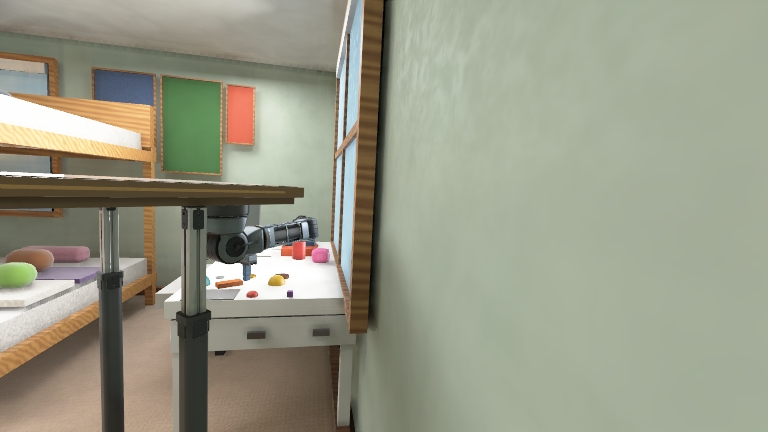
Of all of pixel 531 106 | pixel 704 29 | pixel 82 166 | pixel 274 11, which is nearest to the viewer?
pixel 704 29

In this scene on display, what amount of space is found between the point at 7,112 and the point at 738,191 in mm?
2774

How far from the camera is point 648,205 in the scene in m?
0.247

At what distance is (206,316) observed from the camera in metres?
0.746

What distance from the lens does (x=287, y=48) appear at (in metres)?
3.187

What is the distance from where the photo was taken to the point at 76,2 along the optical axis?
8.288 feet

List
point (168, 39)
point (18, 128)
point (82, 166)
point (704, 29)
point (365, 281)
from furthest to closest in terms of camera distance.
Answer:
point (82, 166) → point (168, 39) → point (18, 128) → point (365, 281) → point (704, 29)

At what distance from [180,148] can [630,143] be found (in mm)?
4049

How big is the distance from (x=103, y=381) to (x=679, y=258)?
4.727 ft

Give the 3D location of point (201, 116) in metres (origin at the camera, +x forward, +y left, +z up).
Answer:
(3.486, 1.956, 1.066)

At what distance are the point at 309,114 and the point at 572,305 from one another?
3.830 m

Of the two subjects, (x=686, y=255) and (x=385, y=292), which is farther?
(x=385, y=292)

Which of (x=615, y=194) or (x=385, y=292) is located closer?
(x=615, y=194)

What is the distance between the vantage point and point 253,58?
3.495m

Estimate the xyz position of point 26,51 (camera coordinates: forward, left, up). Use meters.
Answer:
(3.183, 3.498, 1.610)

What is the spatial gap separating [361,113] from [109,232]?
0.895m

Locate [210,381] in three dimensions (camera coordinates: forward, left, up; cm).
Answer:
(208.6, 111.3, -106.1)

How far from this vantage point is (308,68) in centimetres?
371.3

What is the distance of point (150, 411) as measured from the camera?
1.794 metres

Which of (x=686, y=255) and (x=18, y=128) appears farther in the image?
(x=18, y=128)

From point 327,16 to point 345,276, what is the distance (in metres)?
2.047

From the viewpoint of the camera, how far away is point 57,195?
51.7 centimetres

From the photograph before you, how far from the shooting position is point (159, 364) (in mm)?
2244
